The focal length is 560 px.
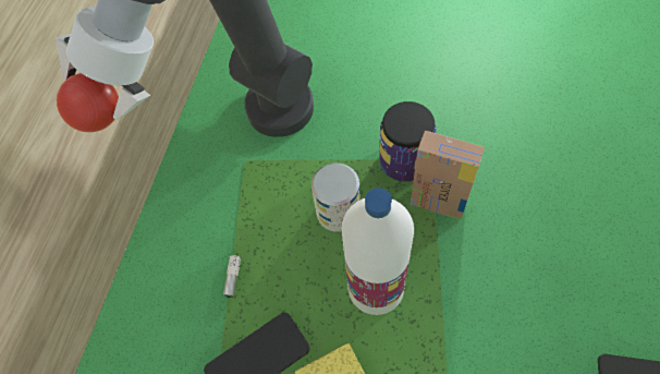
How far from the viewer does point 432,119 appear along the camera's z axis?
0.893m

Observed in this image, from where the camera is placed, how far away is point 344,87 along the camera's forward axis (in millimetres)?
1089

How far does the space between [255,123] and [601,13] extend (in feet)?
2.387

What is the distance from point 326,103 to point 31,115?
0.516m

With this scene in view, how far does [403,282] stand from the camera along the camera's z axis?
31.77 inches

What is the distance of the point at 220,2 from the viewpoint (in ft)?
2.450

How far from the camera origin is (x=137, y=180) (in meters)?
1.324

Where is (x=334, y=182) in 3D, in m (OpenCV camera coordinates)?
(0.007, -0.007, 0.868)

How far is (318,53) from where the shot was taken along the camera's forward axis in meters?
1.133

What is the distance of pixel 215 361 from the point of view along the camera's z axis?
855 millimetres

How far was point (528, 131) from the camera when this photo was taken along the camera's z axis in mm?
1019

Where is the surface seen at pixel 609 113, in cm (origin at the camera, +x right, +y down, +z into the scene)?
(50.2, -13.2, 102.5)

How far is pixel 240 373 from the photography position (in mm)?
845

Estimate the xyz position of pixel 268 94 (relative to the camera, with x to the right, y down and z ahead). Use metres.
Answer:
(-0.103, -0.154, 0.933)
